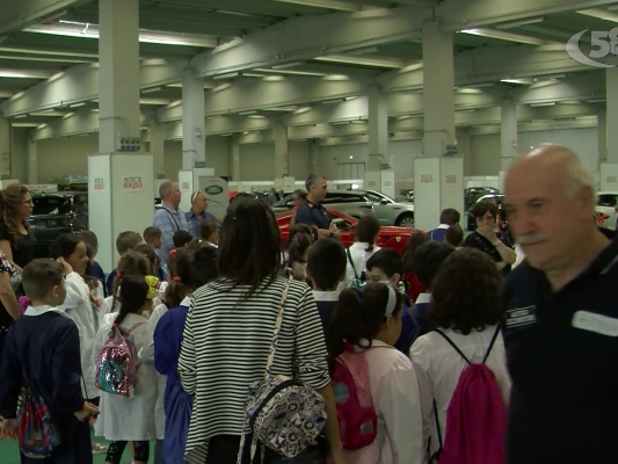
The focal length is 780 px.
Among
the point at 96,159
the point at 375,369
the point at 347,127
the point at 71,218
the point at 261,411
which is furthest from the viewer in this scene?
the point at 347,127

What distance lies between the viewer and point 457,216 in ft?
26.5

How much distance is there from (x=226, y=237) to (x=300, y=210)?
19.0ft

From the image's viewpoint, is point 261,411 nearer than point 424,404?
Yes

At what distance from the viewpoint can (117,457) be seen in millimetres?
4838

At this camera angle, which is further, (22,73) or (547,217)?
(22,73)

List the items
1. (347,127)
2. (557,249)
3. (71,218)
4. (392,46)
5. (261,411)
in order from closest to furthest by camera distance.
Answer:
(557,249)
(261,411)
(71,218)
(392,46)
(347,127)

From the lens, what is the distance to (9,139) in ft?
115

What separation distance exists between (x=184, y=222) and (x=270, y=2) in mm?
10638

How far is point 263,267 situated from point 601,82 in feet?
95.2

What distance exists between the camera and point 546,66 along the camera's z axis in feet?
78.6

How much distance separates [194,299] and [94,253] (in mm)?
3969

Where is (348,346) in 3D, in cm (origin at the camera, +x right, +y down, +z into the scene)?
(16, 48, 323)

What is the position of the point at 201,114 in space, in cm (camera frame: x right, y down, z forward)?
(-336, -366, 2412)

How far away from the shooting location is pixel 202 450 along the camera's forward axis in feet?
9.58

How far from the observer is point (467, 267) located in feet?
10.8

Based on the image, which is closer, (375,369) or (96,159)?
(375,369)

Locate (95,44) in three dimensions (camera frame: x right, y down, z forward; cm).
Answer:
(-595, -522, 2158)

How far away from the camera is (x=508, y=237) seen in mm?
8744

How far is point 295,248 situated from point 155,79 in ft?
64.7

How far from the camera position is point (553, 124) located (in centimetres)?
4444

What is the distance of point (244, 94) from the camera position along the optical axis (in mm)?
30302

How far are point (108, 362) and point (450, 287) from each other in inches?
83.5
